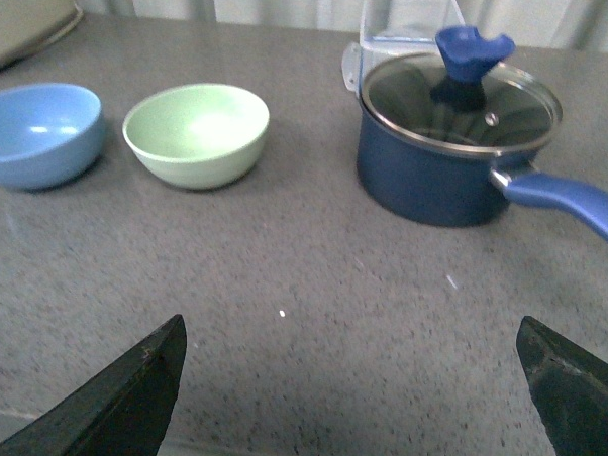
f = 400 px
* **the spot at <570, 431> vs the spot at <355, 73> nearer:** The spot at <570, 431>.
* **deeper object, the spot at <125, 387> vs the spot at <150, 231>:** The spot at <150, 231>.
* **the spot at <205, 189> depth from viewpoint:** 39 centimetres.
